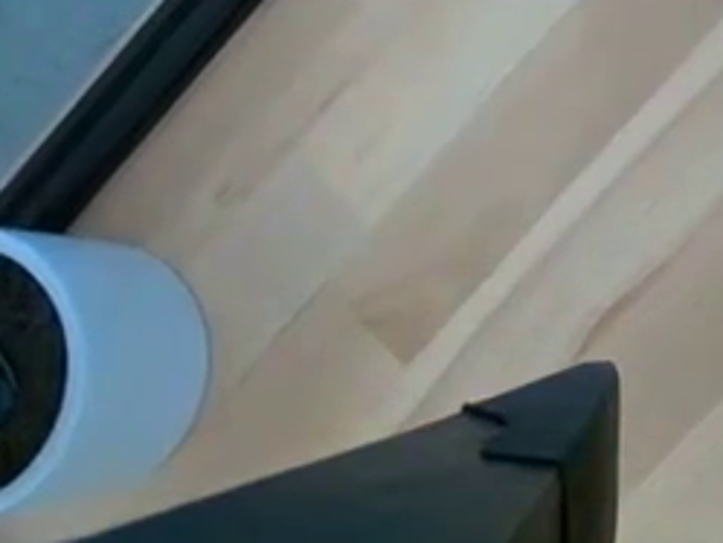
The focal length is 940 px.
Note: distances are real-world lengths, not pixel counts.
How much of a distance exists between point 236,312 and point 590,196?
0.145 metres

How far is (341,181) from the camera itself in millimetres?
375

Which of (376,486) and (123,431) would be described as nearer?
(376,486)

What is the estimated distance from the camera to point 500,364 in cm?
34.7

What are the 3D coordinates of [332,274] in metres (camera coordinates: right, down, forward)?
(-0.009, 0.001, 0.374)

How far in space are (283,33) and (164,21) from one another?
0.148 feet

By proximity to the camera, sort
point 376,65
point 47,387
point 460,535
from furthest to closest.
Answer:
point 376,65, point 47,387, point 460,535

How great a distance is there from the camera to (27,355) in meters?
0.331

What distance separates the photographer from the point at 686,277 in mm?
324

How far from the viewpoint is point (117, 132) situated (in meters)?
0.403

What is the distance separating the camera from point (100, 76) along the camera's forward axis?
404 mm

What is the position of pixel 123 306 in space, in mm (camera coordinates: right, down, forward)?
(-76, 12, 341)

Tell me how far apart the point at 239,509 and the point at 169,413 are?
1.041 ft

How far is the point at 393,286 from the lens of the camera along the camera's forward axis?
0.364 metres

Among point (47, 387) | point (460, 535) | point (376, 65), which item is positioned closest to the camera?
point (460, 535)

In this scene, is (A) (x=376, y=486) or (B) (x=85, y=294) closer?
(A) (x=376, y=486)

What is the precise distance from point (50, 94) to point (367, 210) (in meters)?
1.129

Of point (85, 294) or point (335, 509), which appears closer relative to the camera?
point (335, 509)

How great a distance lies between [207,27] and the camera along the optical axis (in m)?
0.394

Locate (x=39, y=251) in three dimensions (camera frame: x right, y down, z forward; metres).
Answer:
(-0.098, -0.007, 0.328)

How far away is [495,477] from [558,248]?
290 millimetres

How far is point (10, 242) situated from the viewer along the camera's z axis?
330 millimetres

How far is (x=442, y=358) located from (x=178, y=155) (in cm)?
13.6
